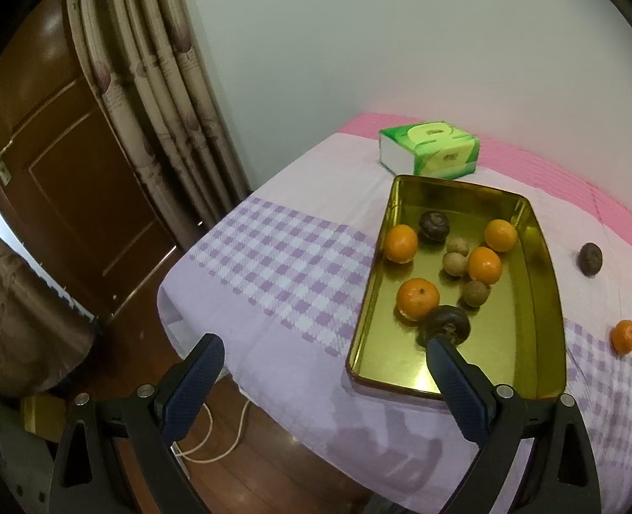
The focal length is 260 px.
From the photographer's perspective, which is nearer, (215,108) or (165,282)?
(165,282)

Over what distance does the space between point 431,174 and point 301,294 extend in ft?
0.80

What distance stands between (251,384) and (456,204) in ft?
1.01

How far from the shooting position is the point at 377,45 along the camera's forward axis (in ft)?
1.38

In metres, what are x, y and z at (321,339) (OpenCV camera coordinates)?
(0.005, 0.074, 0.225)

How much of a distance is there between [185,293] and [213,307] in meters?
0.06

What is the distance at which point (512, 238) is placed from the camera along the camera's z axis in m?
0.22

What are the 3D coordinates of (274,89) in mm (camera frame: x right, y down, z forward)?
(-136, -529, 682)

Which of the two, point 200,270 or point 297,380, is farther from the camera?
point 200,270

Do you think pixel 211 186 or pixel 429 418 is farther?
pixel 211 186

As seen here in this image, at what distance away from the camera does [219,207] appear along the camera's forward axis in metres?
1.13

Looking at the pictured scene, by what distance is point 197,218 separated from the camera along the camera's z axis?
3.559ft

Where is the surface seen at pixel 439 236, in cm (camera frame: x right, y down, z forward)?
(13.5, -2.3, 25.9)

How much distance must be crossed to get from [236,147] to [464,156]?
97.9 cm

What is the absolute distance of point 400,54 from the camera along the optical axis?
1.339 feet

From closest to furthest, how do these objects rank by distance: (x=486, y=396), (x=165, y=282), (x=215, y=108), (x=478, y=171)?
(x=486, y=396) < (x=165, y=282) < (x=478, y=171) < (x=215, y=108)

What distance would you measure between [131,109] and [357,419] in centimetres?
106.7

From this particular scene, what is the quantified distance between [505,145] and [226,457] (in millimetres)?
1072

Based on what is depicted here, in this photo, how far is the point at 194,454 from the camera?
21.90 inches

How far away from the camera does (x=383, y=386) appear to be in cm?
14.8

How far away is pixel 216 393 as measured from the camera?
0.69 meters

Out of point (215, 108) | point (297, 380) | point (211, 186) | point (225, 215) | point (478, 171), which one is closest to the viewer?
point (297, 380)

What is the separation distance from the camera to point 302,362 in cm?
21.4
